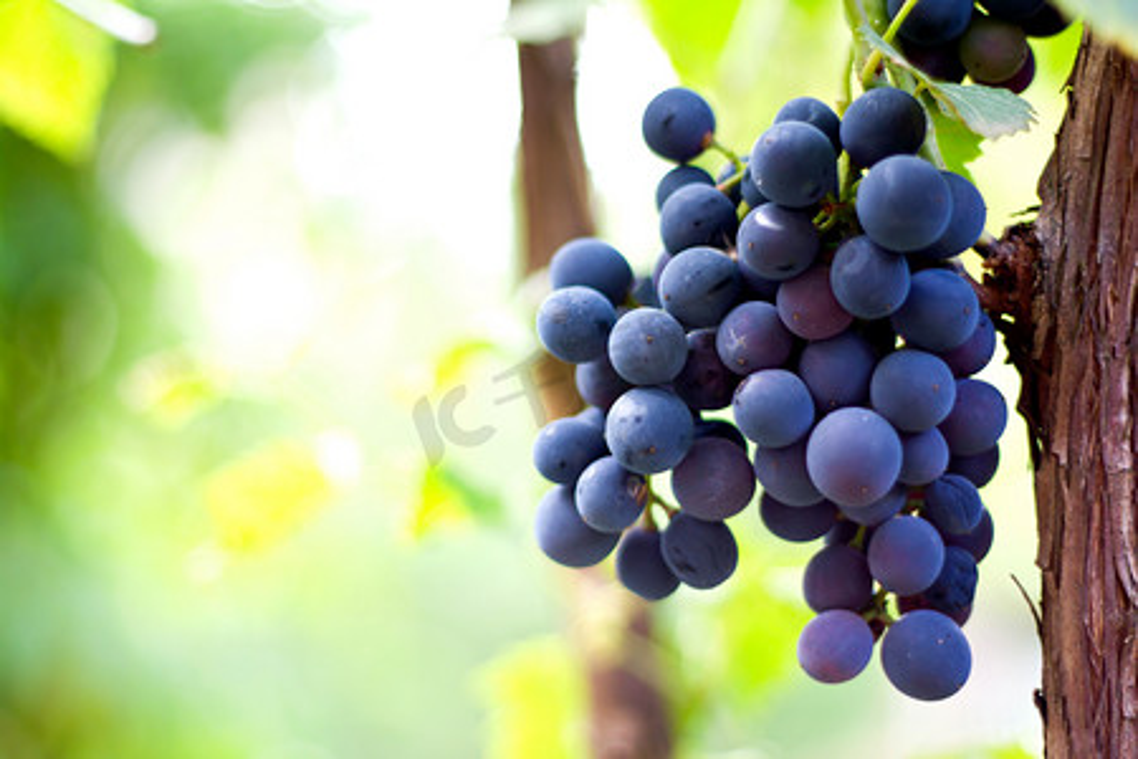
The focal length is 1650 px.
- the grape cluster @ <792, 383> width: 8 cm.
